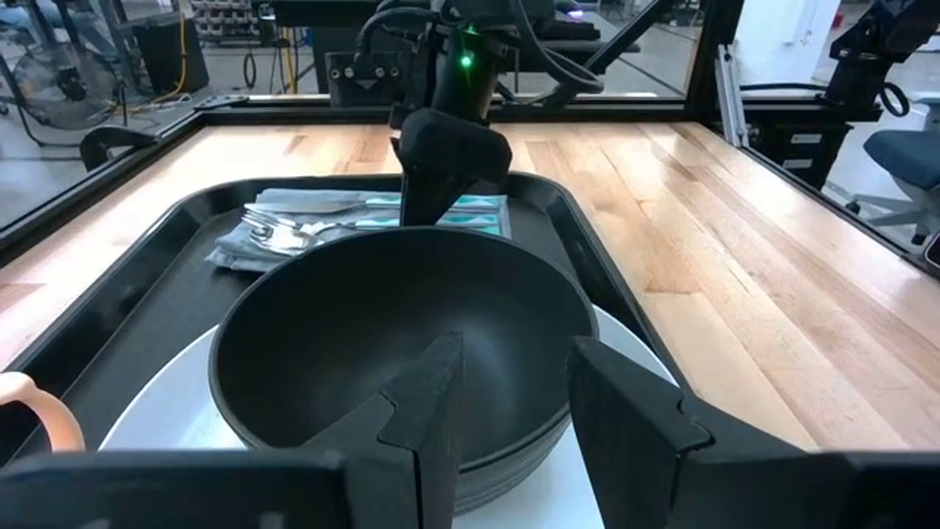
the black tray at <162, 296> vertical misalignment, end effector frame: 0.083 m down
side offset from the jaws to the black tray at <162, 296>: 0.242 m to the left
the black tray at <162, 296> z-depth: 0.350 m
